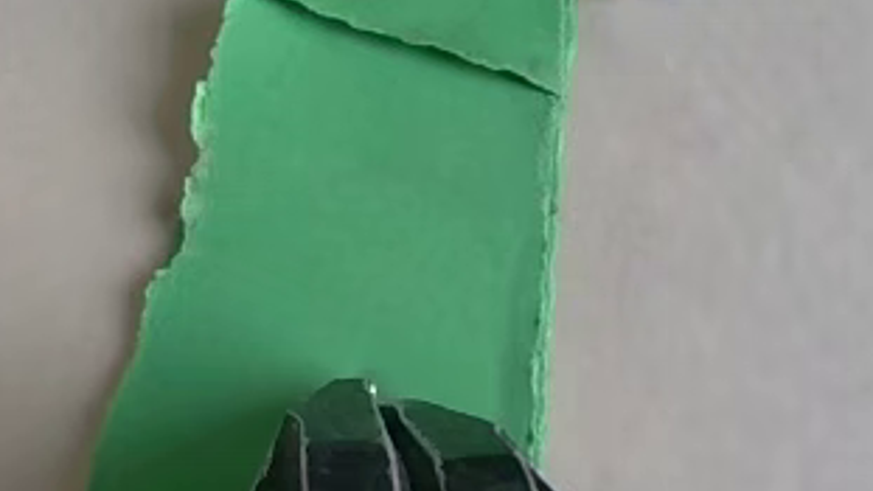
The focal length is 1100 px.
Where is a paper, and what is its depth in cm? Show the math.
Pixel: (380, 102)
Opposite edges: (190, 184), (550, 285)
Size in pixels = sqrt((550 - 190)**2 + (285 - 184)**2) = 374 px
Physical size ~ 3.8 cm
Distance from the camera = focal length * physical size / size in pixels = 1100 * 3.8 / 374 = 11.2 cm
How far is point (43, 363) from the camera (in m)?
0.102
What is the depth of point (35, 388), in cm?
10.1
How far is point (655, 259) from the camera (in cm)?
11.6
